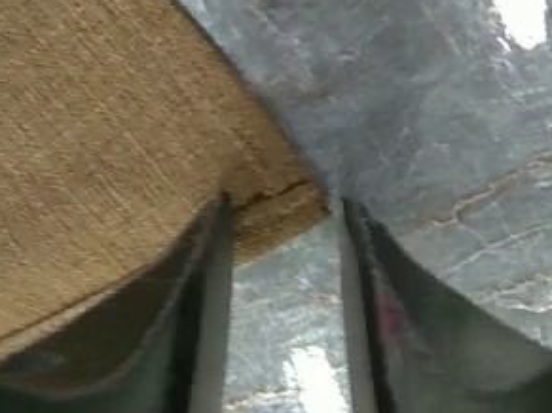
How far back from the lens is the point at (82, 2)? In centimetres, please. 13.4 cm
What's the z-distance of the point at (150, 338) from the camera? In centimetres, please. 8.3 cm
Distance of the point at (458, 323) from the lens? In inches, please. 3.4 in
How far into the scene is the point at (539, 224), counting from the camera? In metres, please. 0.151 m
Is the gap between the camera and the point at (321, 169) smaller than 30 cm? Yes
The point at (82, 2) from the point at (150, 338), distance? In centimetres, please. 7.6 cm
